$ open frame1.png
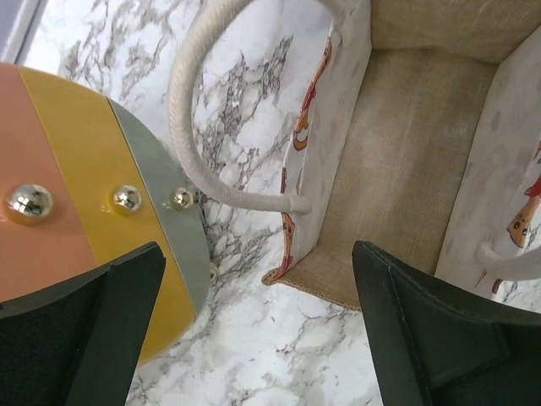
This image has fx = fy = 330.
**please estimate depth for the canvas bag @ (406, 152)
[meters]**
Approx. 0.319 m

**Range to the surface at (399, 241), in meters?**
Approx. 0.323 m

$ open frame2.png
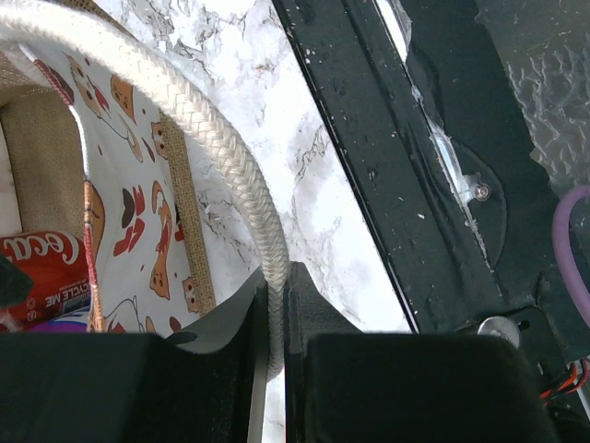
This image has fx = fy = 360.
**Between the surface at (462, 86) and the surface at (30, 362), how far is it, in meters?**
Approx. 0.278 m

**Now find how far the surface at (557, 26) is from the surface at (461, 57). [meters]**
Approx. 0.068 m

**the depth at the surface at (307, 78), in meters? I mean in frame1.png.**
Approx. 0.345 m

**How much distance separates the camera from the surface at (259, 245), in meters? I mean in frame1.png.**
Approx. 0.366 m

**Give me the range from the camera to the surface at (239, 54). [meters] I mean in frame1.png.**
Approx. 0.363 m

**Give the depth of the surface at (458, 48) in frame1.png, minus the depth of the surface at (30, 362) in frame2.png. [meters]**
0.227 m

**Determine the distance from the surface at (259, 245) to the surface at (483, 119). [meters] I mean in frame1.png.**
Approx. 0.246 m

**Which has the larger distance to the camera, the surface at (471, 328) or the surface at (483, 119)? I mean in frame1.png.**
The surface at (483, 119)

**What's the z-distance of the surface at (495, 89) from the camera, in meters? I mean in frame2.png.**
Approx. 0.247 m

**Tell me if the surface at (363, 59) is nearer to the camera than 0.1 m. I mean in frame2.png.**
No

